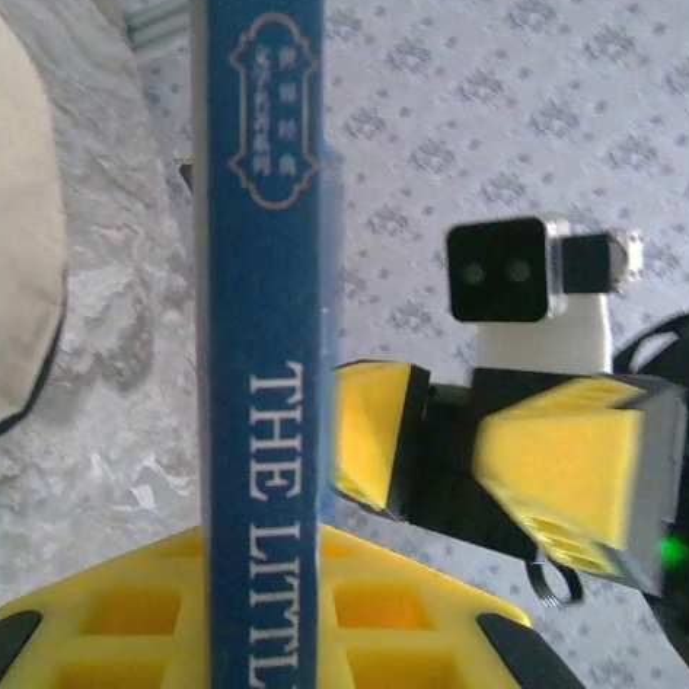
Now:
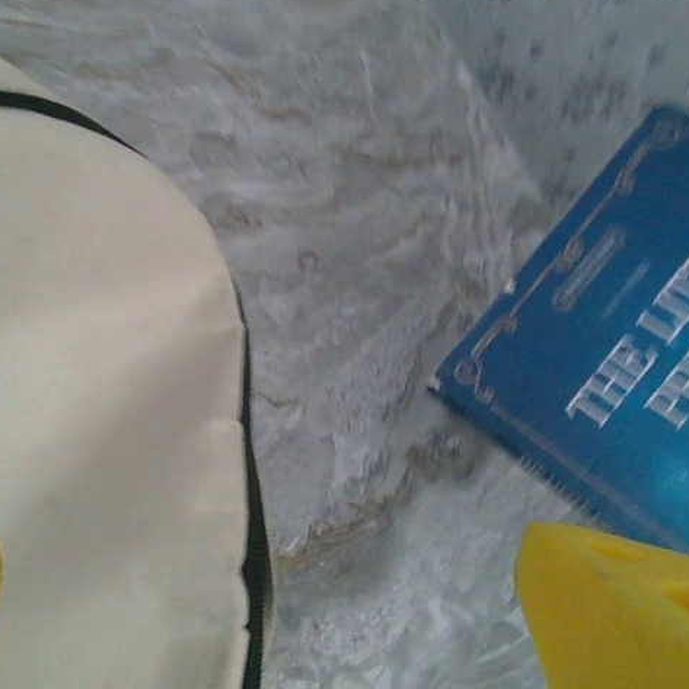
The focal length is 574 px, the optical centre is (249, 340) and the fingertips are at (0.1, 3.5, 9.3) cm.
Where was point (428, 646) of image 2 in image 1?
[87, 481]
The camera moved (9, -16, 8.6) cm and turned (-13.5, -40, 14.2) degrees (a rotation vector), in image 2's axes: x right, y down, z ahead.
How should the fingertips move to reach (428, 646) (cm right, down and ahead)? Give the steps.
In image 1: (87, 481)
Lens distortion: small
With the camera's turn undone = (87, 481) rotated by (13.5, 40, -14.2) degrees = (529, 327)
Shift in y = 327 - 646 = -319 px
Pixels from centre = 327 - 340 = -13 px
Depth = (focal length · move down - pixels from centre · move ahead) / shift = (574 · (-16) - (-13) · 8.6) / (-319) = (-9184 - (-111.8)) / (-319) = -9072.2 / (-319) = 28.4 cm
Right of the camera ≈ 9.0 cm
Down from the camera ≈ 15.3 cm
Offset = (right, down, depth) - fingertips = (9.0, 15.3, 28.4) - (0.1, 3.5, 9.3) = (8.9, 11.8, 19.1) cm
Would the fingertips close on that exact spot? no
